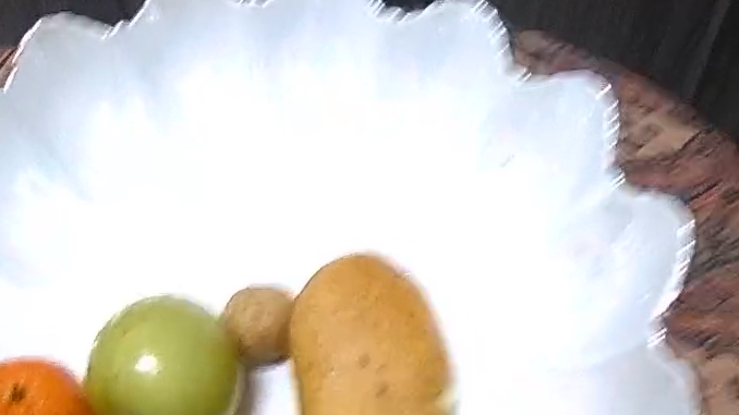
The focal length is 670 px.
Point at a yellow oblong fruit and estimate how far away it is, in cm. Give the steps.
Position in the image: (366, 343)
Opposite edges: (293, 365), (438, 331)
Size in pixels = √((438 - 293)² + (365 - 331)²) = 149 px
True size ≈ 4.4 cm
Depth = focal length × true size / size in pixels = 670 × 4.4 / 149 = 19.8 cm
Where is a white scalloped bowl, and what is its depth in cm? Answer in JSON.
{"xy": [221, 142], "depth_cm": 25.5}
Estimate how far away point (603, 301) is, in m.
0.196
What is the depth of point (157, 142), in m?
0.249
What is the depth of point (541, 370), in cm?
20.2
